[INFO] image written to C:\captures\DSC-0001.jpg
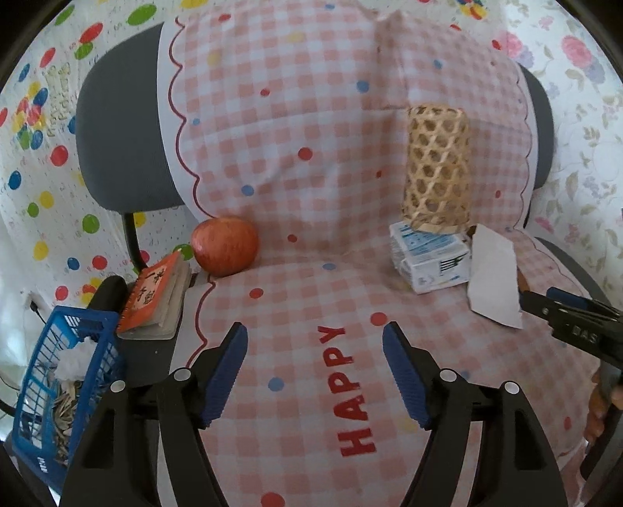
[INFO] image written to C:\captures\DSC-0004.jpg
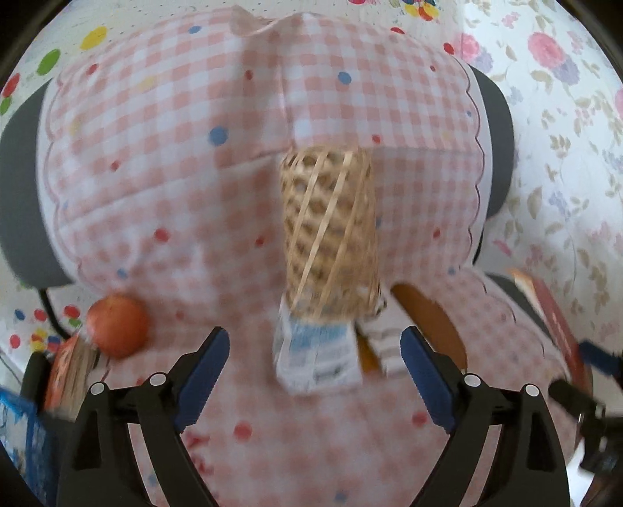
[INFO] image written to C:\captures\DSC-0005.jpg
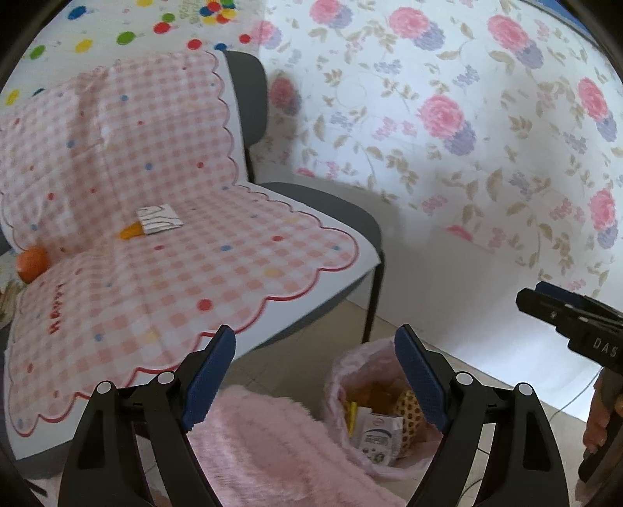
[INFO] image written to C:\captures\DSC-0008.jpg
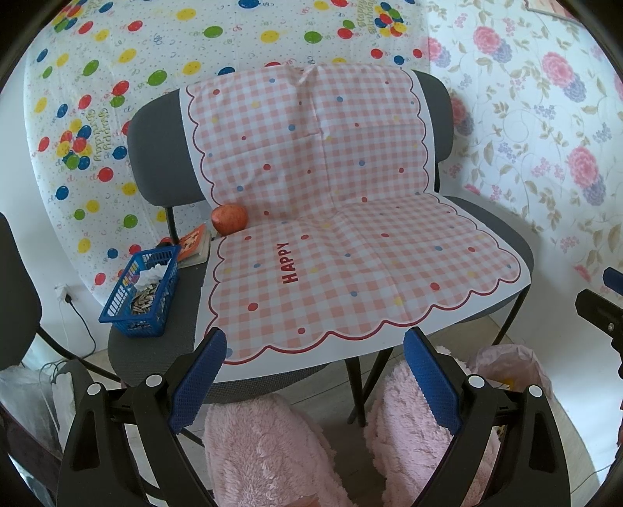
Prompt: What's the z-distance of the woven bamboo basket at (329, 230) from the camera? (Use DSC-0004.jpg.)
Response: Around 16.2 centimeters.

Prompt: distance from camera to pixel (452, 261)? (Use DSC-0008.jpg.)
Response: Maybe 35.9 centimeters.

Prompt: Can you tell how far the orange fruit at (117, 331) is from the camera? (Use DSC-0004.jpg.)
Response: About 18.7 centimeters.

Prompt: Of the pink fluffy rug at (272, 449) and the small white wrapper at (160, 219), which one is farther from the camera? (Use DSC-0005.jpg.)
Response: That would be the small white wrapper.

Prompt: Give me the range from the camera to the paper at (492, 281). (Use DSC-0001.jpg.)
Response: The camera is 22.2 centimeters from the paper at (492, 281).

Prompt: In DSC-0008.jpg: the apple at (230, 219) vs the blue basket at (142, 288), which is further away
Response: the apple

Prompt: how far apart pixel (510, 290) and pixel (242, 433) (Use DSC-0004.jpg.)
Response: Around 41.8 centimeters, point to point.

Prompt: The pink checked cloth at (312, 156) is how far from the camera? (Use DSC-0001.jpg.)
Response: About 23.4 centimeters from the camera.

